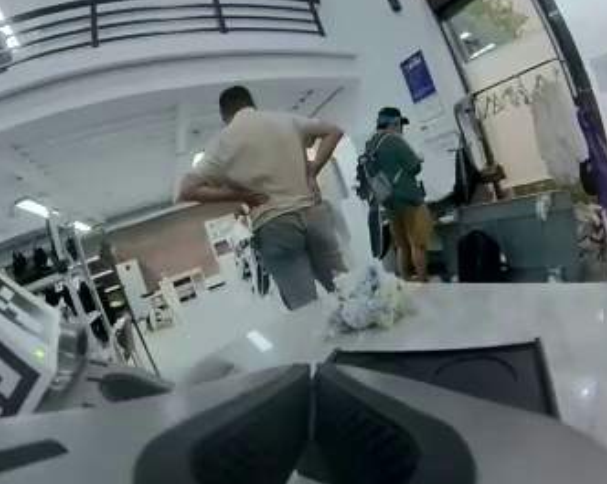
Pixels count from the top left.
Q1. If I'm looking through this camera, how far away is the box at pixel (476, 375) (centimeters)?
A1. 23.0

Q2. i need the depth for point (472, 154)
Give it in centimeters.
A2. 214.5

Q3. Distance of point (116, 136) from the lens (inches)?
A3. 113.4

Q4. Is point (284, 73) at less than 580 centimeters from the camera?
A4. Yes

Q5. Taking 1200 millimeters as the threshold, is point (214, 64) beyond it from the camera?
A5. Yes

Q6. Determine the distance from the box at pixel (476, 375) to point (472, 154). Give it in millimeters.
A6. 2506

